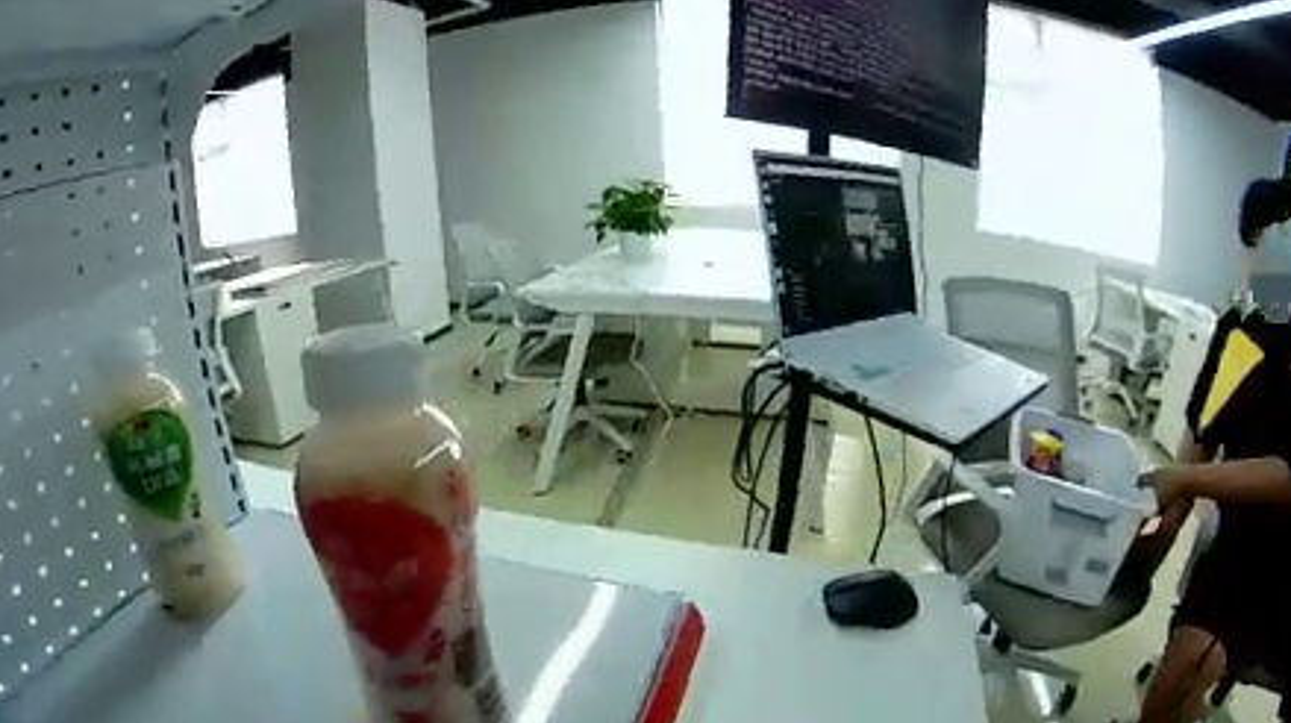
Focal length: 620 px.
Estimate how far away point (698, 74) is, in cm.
366.5
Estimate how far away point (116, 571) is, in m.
0.351
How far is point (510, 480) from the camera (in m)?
2.417
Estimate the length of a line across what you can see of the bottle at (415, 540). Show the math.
True span ≈ 5.0 cm
Edge pixels: (322, 562), (471, 528)
Span in the image = √((471 - 322)² + (562 - 528)²) = 153 px
